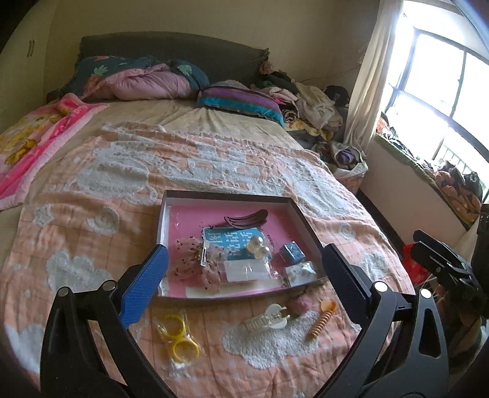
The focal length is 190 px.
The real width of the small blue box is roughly 4 centimetres.
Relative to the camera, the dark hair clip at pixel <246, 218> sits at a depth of 40 centimetres.
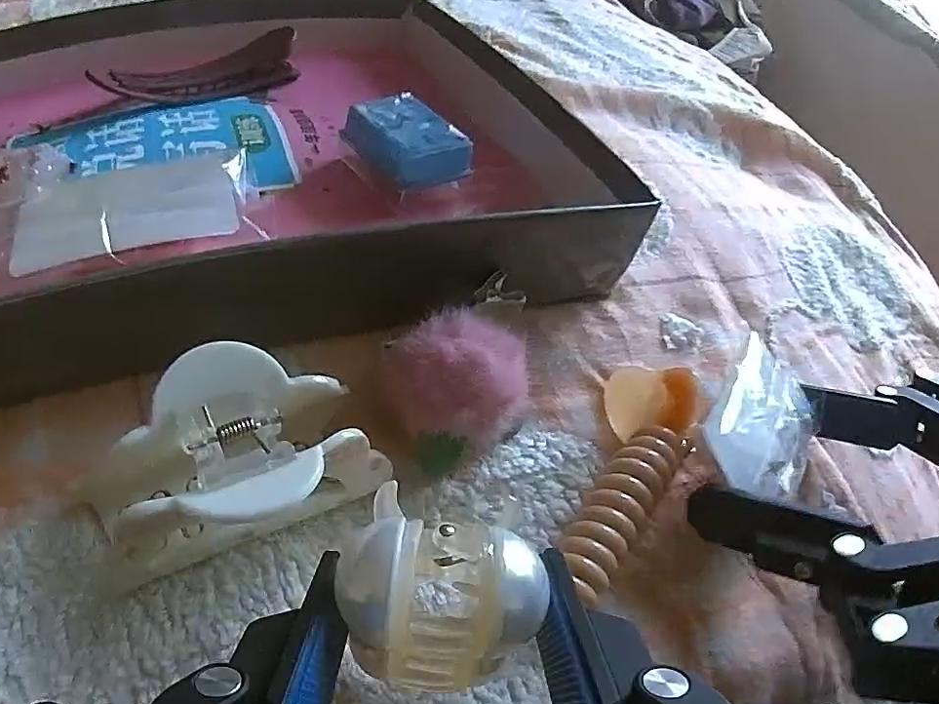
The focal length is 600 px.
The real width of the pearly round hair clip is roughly 4 centimetres.
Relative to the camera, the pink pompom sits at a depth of 14 centimetres.
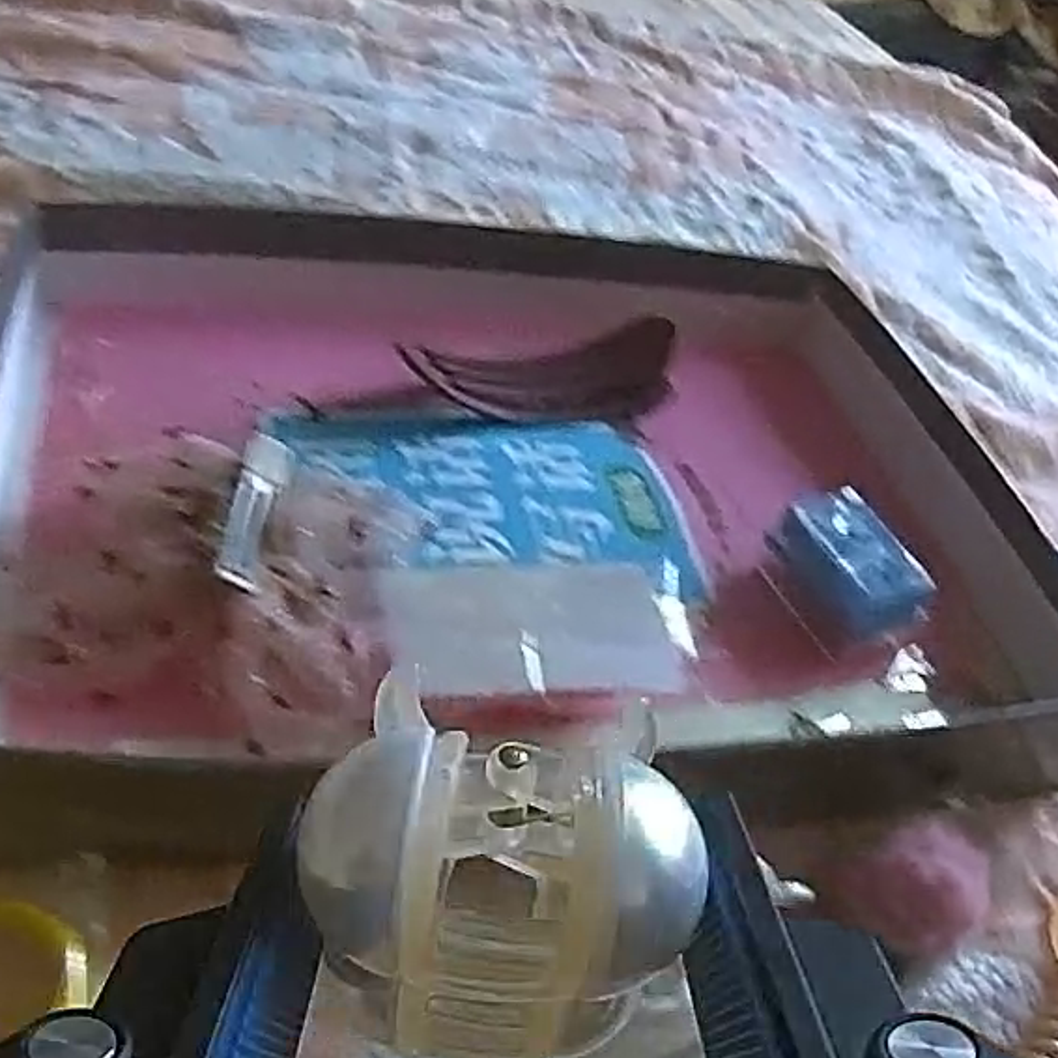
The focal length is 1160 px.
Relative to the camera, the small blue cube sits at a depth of 31 centimetres.
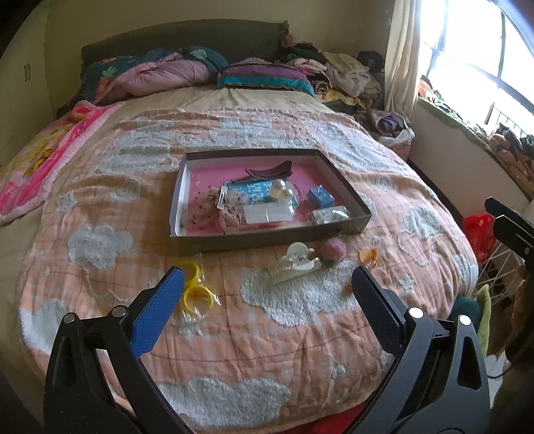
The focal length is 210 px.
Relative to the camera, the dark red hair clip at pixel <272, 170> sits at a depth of 41 centimetres.
